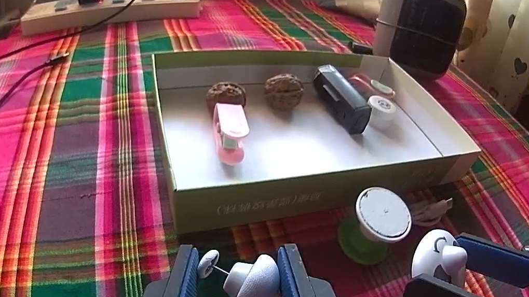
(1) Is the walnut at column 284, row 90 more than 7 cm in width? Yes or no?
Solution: No
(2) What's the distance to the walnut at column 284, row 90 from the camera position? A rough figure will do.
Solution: Roughly 24 cm
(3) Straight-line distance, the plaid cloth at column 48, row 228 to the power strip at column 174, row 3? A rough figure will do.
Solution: Roughly 34 cm
